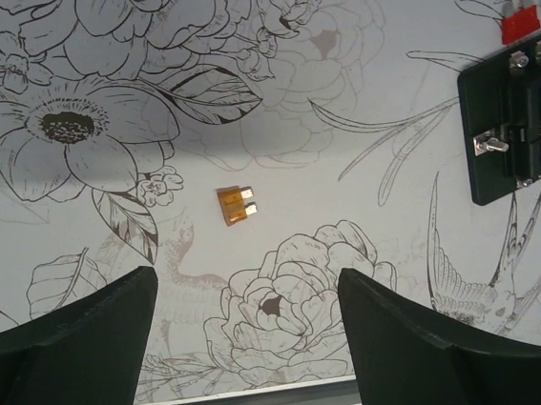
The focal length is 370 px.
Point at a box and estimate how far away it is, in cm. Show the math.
Location: (512, 124)
Endpoints: (506, 47), (506, 195)
Size in pixels = 195 − 47 = 148 px
Actual size ≈ 8.8 cm
Depth = focal length × actual size ÷ size in pixels = 370 × 8.8 ÷ 148 = 22.0 cm
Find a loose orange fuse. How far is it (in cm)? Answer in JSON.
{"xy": [237, 203], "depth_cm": 20.4}
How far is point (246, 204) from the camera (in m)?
0.208
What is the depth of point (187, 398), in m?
0.261
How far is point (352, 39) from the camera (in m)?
0.183
